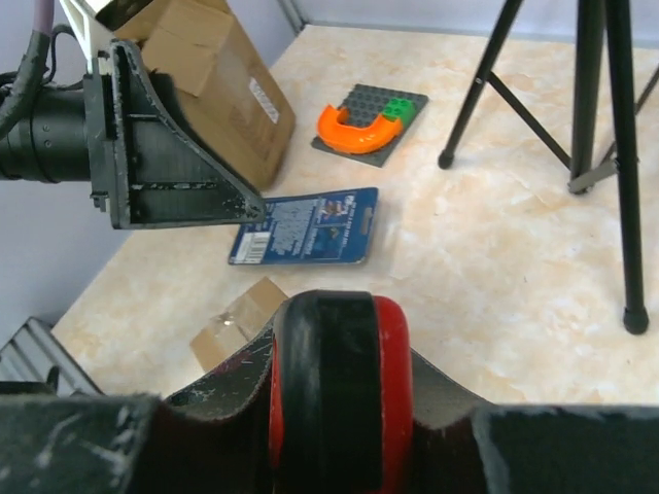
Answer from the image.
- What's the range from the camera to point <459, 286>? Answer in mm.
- 462 millimetres
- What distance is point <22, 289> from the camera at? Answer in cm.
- 70.6 centimetres
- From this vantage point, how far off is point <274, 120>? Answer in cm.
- 64.9 centimetres
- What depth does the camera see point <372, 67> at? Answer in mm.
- 714 millimetres
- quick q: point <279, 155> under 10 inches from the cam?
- nope
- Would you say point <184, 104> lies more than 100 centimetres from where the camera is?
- nope
